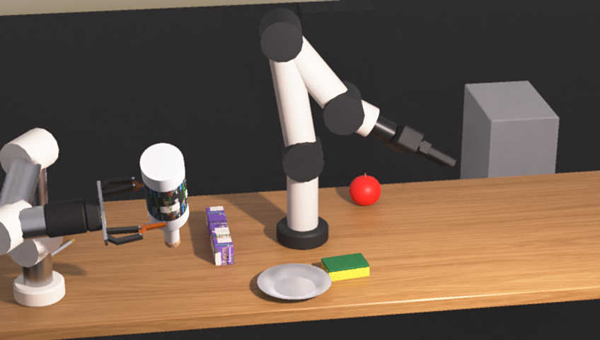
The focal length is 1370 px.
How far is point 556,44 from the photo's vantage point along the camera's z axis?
689.7 cm

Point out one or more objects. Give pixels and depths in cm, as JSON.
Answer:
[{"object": "sponge", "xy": [346, 266], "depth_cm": 281.2}, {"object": "bottle", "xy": [165, 189], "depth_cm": 241.4}]

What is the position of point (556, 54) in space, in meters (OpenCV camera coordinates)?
(1.264, -0.567, 6.751)

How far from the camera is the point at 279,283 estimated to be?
2.796 metres

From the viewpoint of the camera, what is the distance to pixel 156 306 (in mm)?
2721

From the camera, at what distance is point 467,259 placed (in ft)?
9.506

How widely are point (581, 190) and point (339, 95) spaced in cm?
72.3

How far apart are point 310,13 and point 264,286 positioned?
2230 millimetres

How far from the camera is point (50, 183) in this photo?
538.5cm

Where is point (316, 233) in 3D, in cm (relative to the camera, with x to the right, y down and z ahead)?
(3.6, 13.6, 293.4)

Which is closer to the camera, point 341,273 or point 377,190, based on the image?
point 341,273

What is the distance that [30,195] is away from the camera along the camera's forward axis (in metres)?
2.547

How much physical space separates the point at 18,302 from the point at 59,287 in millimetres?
86

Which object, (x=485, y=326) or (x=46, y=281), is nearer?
(x=46, y=281)

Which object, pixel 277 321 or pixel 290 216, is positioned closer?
pixel 277 321

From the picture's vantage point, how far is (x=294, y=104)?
2.823m

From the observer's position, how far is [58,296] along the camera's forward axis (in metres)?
2.731

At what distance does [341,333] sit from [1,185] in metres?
1.722
